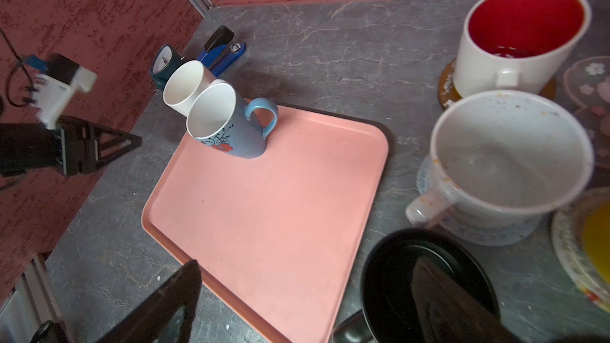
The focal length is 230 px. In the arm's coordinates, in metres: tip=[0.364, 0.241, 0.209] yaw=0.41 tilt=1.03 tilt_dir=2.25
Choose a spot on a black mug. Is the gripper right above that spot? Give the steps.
Black mug: pixel (394, 281)
Going straight down, the gripper lands at: (372, 277)
Error right in the image ≈ 0.022 m
Error up in the image ≈ -0.004 m
Image right, in the arm's axes = (cos(yaw), sin(yaw)) = (cos(0.41), sin(0.41)) = (0.917, 0.399)
Image up, in the arm's axes = (-sin(yaw), cos(yaw)) = (-0.399, 0.917)
Move = error right × image right + error up × image up = 0.022 × (0.917, 0.399) + (-0.004) × (-0.399, 0.917) = (0.022, 0.005) m
New position = tip + move = (0.364, 0.241) + (0.022, 0.005) = (0.386, 0.246) m
Length of the move = √(0.022² + 0.005²) = 0.023 m
Lined up (within 0.02 m)? 0.023 ≥ 0.02, so no
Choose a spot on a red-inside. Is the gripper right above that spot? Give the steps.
Red-inside: pixel (524, 36)
Going straight down, the gripper lands at: (372, 277)
Error right in the image ≈ 0.194 m
Error up in the image ≈ 0.205 m
Image right, in the arm's axes = (cos(yaw), sin(yaw)) = (cos(0.41), sin(0.41)) = (0.917, 0.399)
Image up, in the arm's axes = (-sin(yaw), cos(yaw)) = (-0.399, 0.917)
Move = error right × image right + error up × image up = 0.194 × (0.917, 0.399) + 0.205 × (-0.399, 0.917) = (0.096, 0.265) m
New position = tip + move = (0.364, 0.241) + (0.096, 0.265) = (0.460, 0.506) m
Length of the move = √(0.096² + 0.265²) = 0.282 m
Lined up (within 0.02 m)? 0.282 ≥ 0.02, so no
